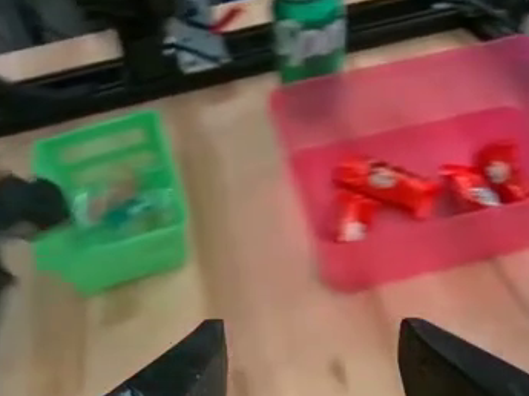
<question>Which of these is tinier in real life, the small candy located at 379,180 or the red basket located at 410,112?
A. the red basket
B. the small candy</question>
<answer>B</answer>
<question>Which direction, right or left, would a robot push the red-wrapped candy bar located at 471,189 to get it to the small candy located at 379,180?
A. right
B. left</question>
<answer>B</answer>
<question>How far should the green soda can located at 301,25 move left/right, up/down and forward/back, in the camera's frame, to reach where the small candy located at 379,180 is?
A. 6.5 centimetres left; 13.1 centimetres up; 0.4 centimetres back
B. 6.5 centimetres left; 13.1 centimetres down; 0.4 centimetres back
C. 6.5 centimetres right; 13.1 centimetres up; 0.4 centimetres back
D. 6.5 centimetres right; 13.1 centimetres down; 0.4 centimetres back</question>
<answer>D</answer>
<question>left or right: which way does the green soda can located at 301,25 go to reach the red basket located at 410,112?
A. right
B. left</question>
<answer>A</answer>
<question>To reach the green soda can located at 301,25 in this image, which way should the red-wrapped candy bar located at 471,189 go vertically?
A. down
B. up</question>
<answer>B</answer>
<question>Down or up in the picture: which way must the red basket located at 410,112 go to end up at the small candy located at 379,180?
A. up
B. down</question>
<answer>B</answer>
